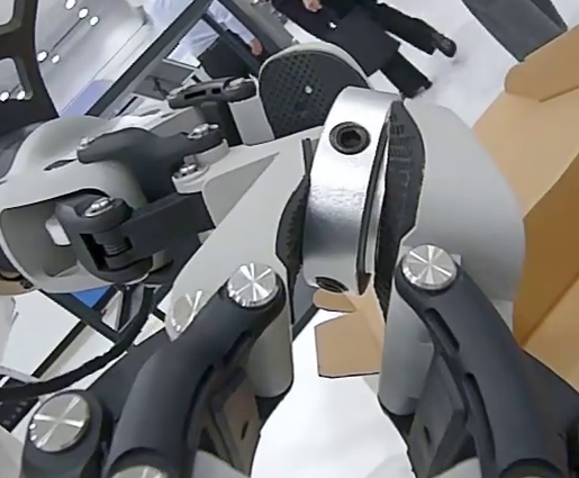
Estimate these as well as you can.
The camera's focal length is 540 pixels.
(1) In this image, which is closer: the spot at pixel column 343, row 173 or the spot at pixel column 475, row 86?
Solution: the spot at pixel column 343, row 173
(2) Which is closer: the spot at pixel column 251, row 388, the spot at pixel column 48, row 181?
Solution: the spot at pixel column 251, row 388
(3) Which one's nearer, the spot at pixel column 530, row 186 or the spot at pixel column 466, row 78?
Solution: the spot at pixel column 530, row 186
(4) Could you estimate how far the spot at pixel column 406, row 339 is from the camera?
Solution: ~9.2 cm
